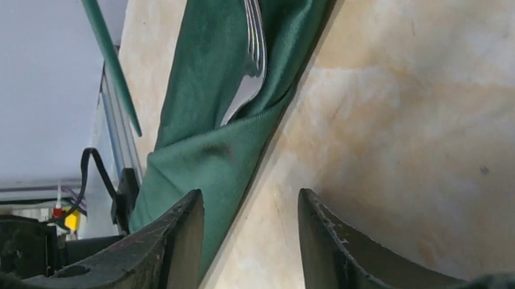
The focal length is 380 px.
The silver fork lies ahead of the gripper tips, along the gripper axis, by 5.1 centimeters.
